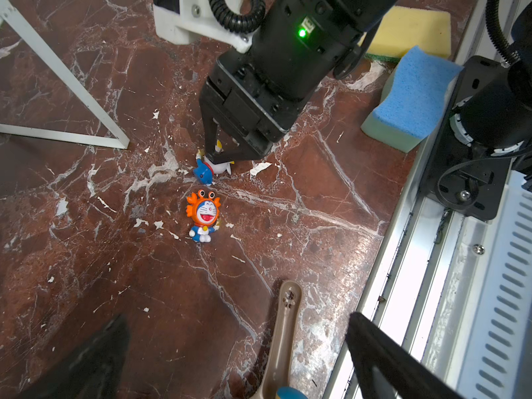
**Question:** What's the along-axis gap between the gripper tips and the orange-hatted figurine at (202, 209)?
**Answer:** ~13.9 cm

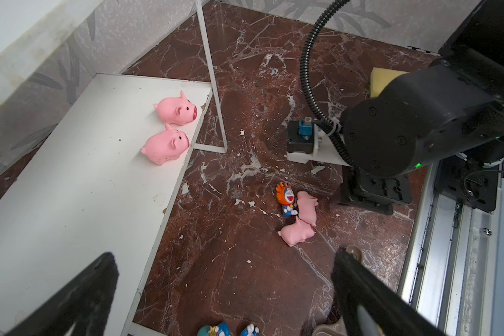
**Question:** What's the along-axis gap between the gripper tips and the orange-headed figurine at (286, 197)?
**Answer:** ~21.3 cm

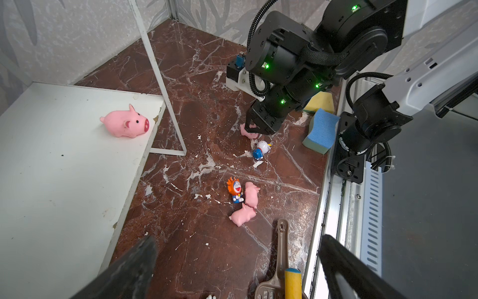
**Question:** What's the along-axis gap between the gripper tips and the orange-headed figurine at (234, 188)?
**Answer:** ~20.9 cm

